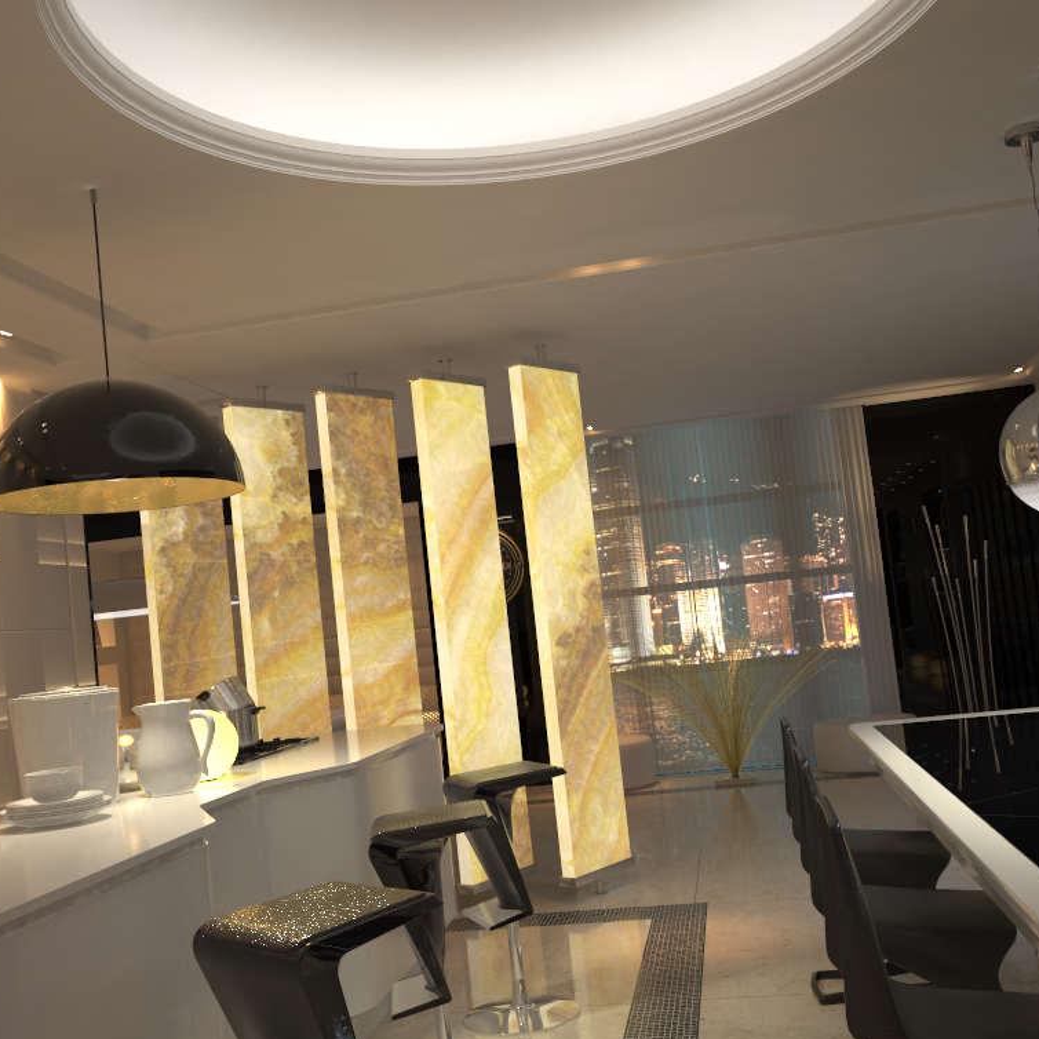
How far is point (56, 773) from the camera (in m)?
3.010
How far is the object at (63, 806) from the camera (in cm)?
303.1
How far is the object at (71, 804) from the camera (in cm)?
303.1
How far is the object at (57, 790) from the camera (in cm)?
303.3
